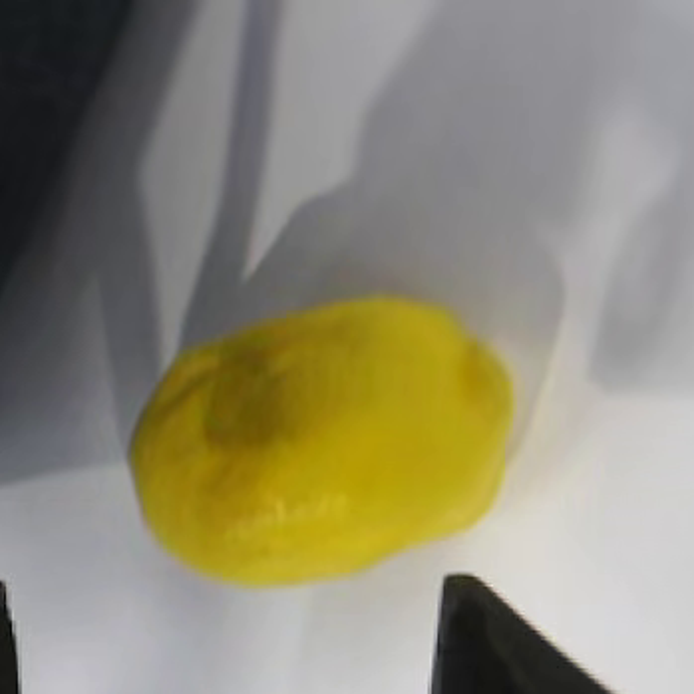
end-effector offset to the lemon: right: 2 centimeters / up: 1 centimeter / forward: 4 centimeters
